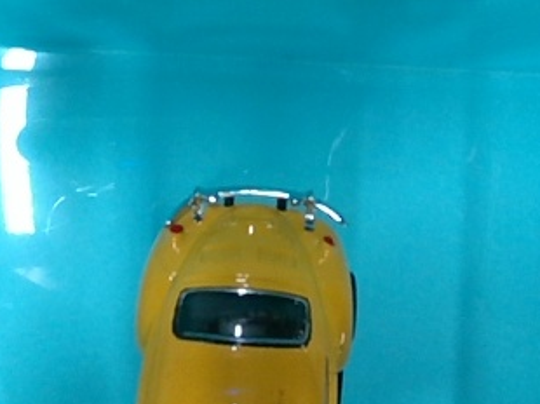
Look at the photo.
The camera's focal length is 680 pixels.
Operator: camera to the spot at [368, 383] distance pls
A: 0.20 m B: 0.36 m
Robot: A: 0.20 m
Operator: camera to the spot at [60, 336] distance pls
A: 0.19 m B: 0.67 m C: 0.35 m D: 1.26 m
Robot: A: 0.19 m
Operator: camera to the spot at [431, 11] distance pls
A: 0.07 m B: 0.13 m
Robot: B: 0.13 m
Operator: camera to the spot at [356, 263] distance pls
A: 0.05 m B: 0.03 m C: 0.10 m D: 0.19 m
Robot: D: 0.19 m
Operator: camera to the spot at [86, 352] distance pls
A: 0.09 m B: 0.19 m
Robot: B: 0.19 m
